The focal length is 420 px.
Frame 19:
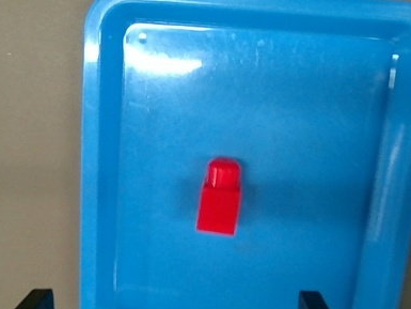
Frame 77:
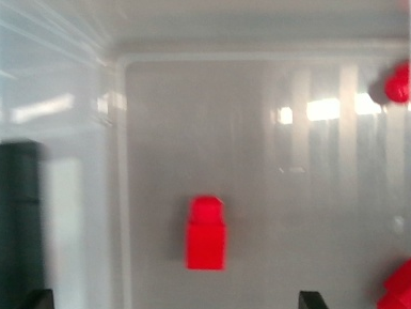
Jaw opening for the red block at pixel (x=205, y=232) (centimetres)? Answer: The true width of the red block at pixel (x=205, y=232) is 3.3 cm.
